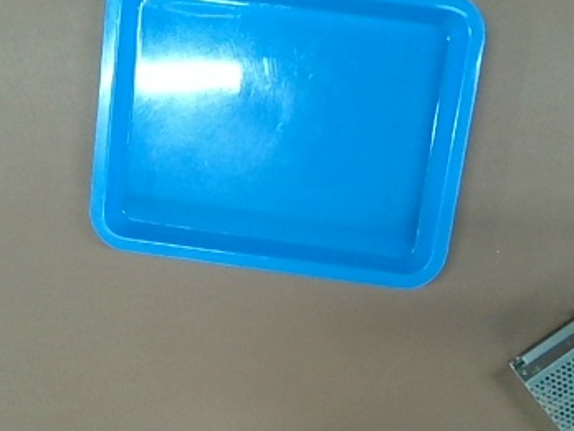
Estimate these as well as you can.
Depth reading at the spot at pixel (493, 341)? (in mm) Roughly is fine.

Estimated at 630 millimeters.

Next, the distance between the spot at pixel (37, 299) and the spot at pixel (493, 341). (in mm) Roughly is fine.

My estimate is 456 millimeters.

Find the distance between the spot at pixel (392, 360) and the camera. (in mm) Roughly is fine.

Close to 635 millimeters.

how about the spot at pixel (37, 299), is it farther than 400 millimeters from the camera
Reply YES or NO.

YES

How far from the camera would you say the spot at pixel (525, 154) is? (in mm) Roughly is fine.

607 millimeters or so.

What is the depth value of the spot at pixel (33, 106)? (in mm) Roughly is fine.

610 millimeters from the camera.

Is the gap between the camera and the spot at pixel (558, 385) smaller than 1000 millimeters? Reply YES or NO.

YES

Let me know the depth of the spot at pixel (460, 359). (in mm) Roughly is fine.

The camera is 633 millimeters from the spot at pixel (460, 359).

